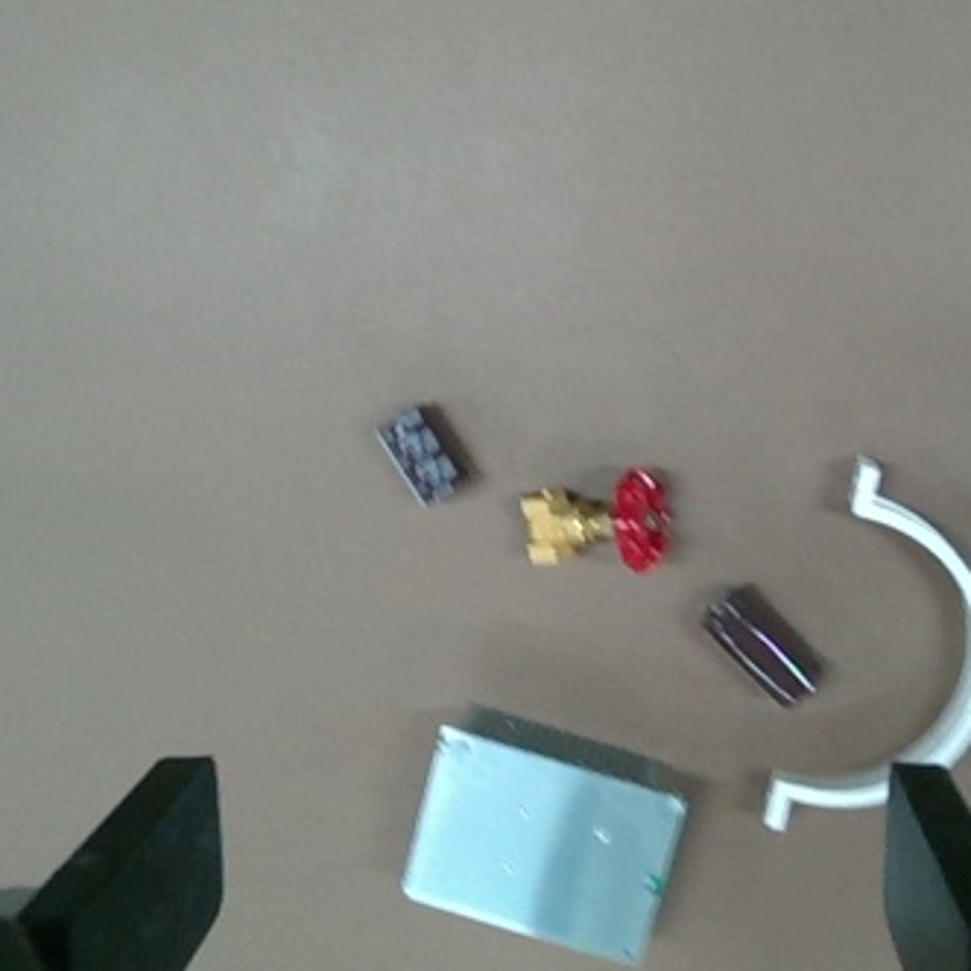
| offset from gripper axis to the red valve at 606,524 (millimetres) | right by 1; down by 40 |
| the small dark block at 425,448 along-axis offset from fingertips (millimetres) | 418 |
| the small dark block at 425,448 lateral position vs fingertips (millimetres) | left by 92 |
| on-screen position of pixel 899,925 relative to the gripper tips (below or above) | below |
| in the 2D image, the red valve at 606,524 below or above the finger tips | above |
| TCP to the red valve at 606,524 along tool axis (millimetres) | 415 |
